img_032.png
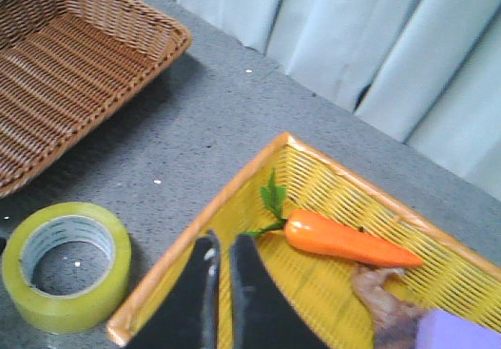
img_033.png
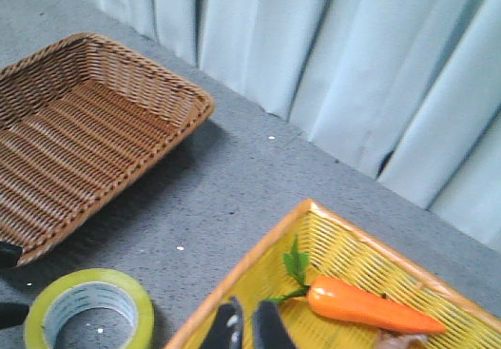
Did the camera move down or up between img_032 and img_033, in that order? up
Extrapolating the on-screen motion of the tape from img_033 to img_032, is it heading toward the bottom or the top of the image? the top
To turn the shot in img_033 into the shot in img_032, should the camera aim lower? yes
